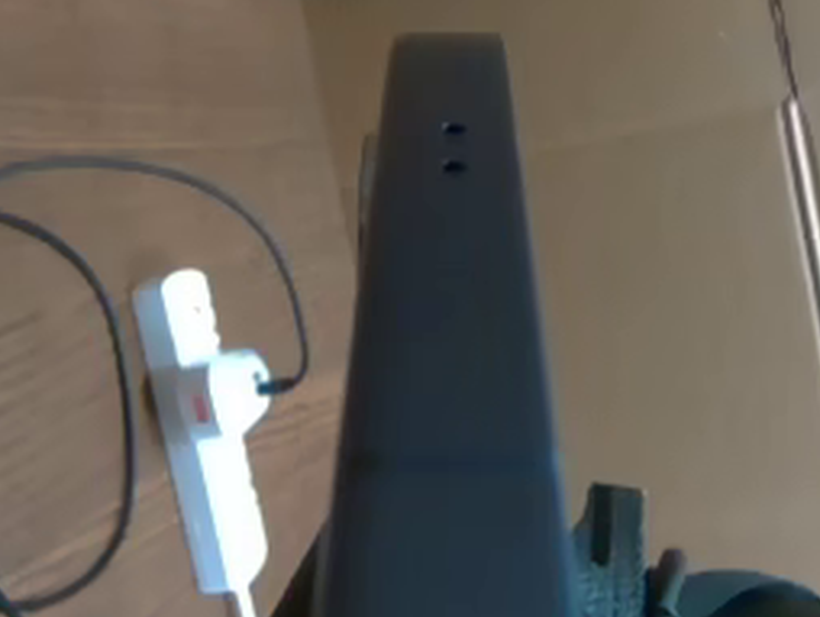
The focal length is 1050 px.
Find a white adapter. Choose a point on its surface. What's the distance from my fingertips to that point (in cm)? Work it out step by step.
Where the fingertips would meet: pixel (441, 574), depth ~ 9.5 cm
White adapter: pixel (208, 379), depth ~ 64.2 cm
Forward = object depth - fingertip depth = 64.2 - 9.5 = 54.7 cm
Right of the fingertips ~ -14.8 cm
Down from the fingertips ~ 7.4 cm
Total distance = sqrt(forward**2 + right**2 + down**2) = sqrt(54.7**2 + (-14.8)**2 + 7.4**2) = 57.1 cm
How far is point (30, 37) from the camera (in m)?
0.612
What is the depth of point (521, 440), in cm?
7.8
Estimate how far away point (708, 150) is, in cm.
96.0
